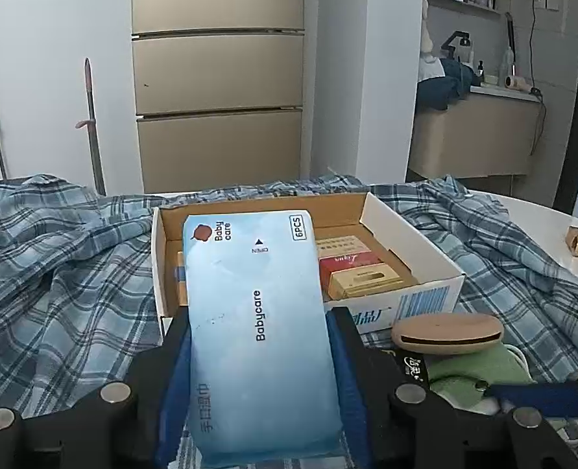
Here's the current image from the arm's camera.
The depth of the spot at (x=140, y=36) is 98.3 centimeters.
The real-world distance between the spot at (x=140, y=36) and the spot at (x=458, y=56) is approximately 158.2 centimeters.
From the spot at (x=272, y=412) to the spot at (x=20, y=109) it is 178.1 centimeters.
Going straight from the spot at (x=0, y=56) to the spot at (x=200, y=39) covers 97.0 centimeters.
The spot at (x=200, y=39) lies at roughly 103.8 centimeters from the camera.
